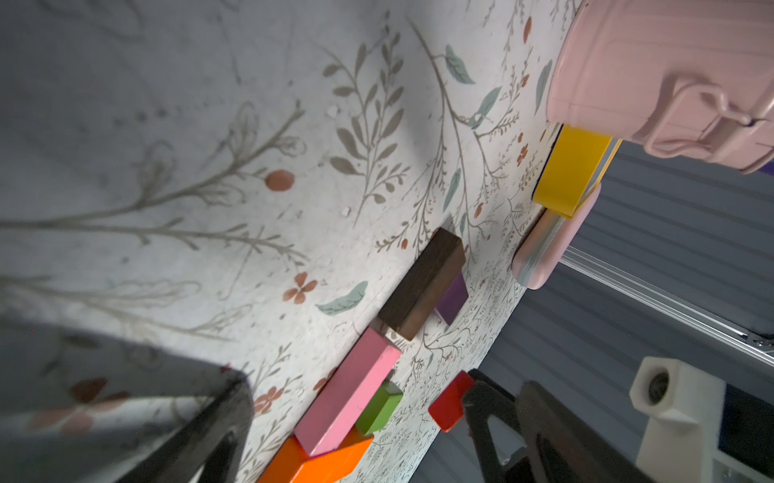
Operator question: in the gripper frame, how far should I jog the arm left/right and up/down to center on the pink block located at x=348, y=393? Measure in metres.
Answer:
The sideways and vertical offset from the gripper's axis to the pink block located at x=348, y=393 is 0.019 m left and 0.036 m down.
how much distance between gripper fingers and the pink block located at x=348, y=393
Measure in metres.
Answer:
The straight-line distance between the gripper tips and the pink block located at x=348, y=393 is 0.048 m.
